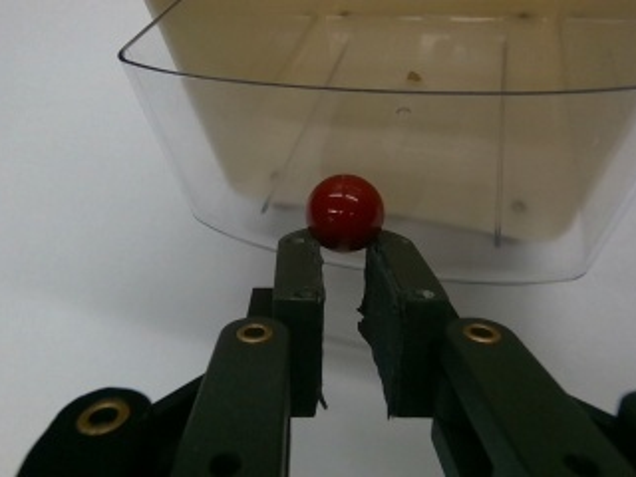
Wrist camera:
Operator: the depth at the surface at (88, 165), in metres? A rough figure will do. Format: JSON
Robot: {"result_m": 0.23}
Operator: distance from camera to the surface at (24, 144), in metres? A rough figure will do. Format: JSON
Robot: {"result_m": 0.25}
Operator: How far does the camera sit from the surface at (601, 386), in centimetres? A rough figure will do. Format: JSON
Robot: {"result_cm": 13}
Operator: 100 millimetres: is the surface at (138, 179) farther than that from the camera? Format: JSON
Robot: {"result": true}
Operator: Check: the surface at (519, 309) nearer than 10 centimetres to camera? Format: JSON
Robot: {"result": false}
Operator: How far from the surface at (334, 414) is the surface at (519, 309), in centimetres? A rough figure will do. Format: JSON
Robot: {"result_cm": 7}
